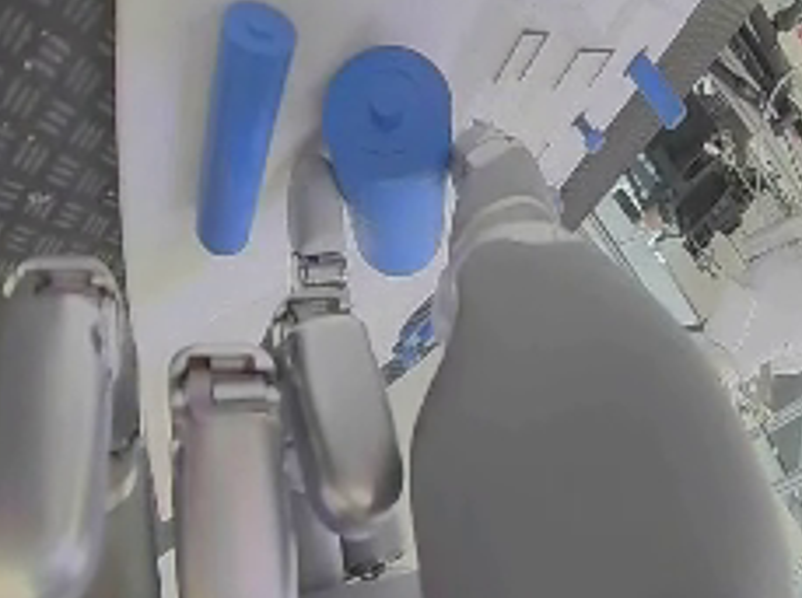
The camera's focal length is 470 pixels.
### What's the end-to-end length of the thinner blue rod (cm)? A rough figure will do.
5 centimeters

